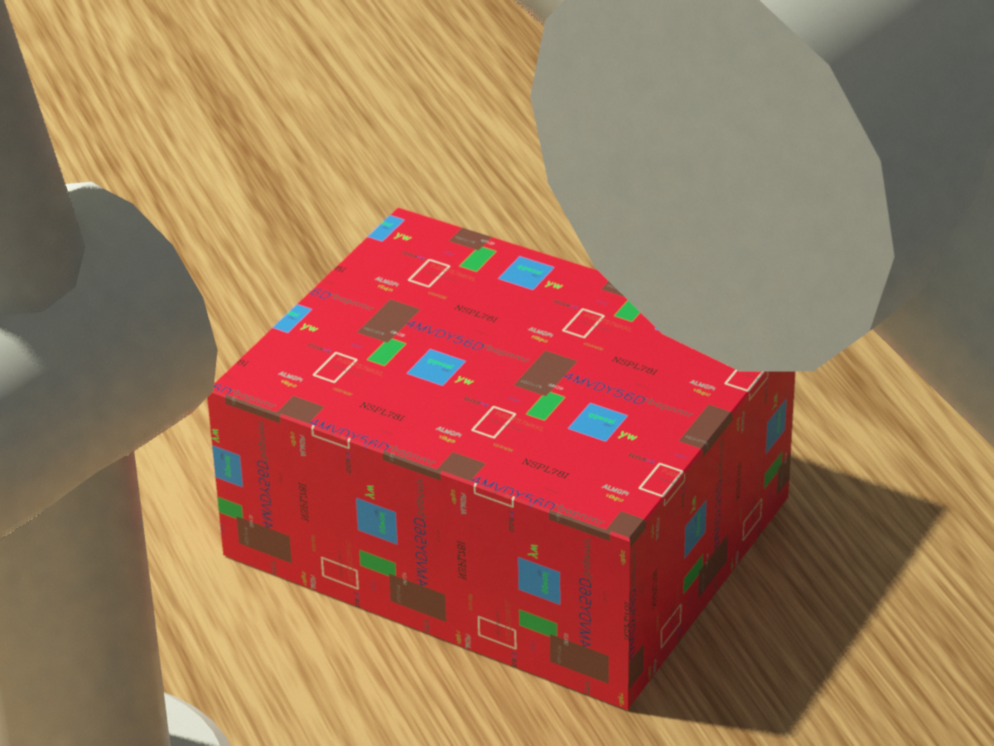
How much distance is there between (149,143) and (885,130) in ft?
2.68

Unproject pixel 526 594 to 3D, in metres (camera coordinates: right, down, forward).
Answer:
(0.010, 0.072, 0.940)

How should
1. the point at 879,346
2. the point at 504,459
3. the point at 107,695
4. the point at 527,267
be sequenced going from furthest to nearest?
the point at 879,346 > the point at 527,267 > the point at 504,459 > the point at 107,695

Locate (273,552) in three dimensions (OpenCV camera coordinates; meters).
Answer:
(-0.077, 0.062, 0.996)

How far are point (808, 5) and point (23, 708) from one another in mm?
451

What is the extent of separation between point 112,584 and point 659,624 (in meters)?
0.22

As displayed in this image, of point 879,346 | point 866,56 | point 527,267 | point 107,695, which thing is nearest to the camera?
point 866,56

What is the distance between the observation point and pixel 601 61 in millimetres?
464

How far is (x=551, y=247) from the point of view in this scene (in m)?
1.16

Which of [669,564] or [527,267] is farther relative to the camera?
[527,267]

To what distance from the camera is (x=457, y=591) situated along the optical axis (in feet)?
3.14

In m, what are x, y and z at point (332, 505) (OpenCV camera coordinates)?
(-0.055, 0.044, 0.965)

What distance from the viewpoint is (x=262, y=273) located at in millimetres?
1146

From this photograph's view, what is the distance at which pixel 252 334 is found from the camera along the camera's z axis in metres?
1.11

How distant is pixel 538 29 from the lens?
1.29m

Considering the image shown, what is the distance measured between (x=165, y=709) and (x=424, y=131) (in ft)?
1.38

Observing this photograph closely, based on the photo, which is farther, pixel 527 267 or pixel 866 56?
pixel 527 267

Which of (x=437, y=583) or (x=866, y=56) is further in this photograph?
(x=437, y=583)

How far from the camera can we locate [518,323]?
0.99 metres

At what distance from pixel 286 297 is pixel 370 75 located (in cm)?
16.6

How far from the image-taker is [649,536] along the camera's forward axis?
916 mm

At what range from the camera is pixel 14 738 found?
83.0cm

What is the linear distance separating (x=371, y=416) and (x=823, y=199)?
1.697 ft
